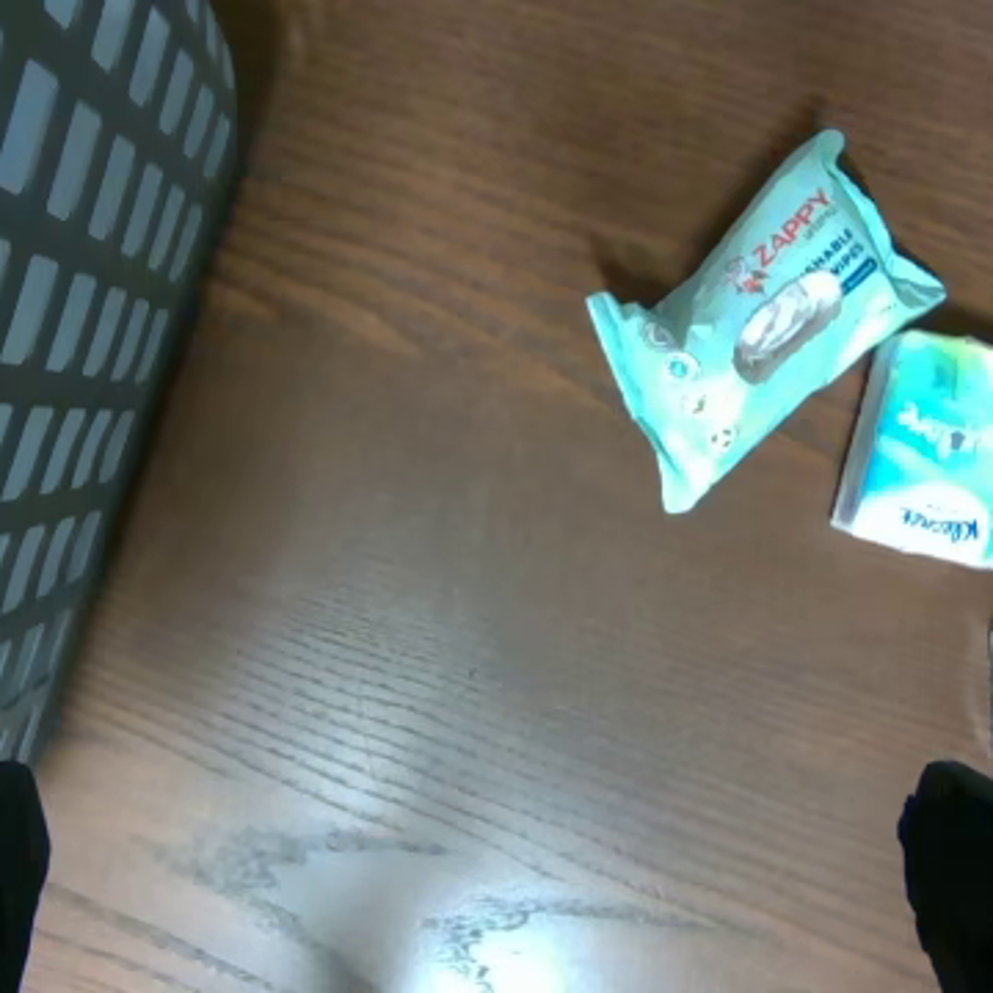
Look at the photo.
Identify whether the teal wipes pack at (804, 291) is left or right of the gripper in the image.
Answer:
Right.
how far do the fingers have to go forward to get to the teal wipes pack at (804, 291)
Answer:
~226 millimetres.
